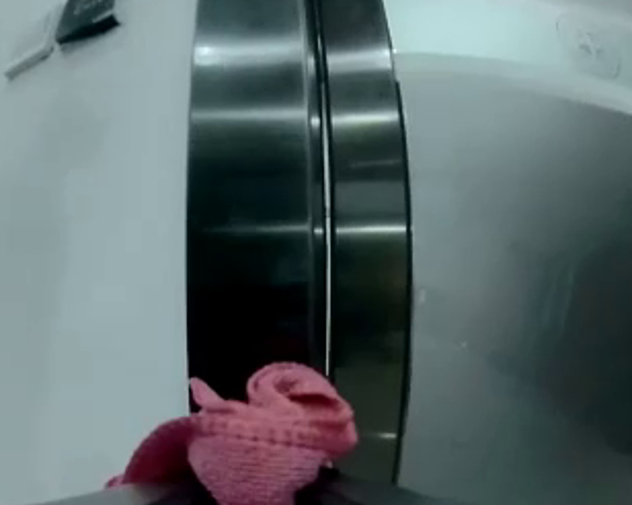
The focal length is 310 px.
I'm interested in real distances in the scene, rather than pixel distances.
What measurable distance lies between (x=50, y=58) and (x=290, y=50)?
29.6 cm

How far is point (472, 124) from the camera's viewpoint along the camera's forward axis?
0.396 meters

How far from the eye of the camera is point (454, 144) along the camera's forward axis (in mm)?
394

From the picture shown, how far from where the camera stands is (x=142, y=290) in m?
0.210

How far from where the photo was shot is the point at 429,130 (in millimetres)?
397

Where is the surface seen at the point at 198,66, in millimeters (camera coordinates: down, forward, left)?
(-129, 191, 74)

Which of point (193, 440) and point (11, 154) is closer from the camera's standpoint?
point (193, 440)

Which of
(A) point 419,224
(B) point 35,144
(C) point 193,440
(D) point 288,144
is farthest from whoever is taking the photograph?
(A) point 419,224

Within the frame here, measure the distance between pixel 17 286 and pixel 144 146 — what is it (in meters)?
0.193

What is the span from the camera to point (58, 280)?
217 mm

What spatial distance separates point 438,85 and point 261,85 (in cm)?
31.9

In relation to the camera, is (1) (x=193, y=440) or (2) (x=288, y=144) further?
(2) (x=288, y=144)

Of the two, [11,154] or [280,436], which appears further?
[11,154]

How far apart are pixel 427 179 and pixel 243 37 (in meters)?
0.274

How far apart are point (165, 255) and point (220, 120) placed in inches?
4.07

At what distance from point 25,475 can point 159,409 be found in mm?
226

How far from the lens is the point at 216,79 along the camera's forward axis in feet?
0.620

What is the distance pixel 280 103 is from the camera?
0.186 m

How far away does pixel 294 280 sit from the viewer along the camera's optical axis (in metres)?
0.174

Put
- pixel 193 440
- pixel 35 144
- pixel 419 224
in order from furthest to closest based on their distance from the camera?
1. pixel 419 224
2. pixel 35 144
3. pixel 193 440

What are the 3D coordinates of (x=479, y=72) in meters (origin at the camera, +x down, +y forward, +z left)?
(-0.254, 0.405, -0.232)

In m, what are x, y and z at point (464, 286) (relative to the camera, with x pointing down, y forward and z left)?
(0.036, 0.366, -0.180)

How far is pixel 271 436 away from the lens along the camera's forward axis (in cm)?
7.4
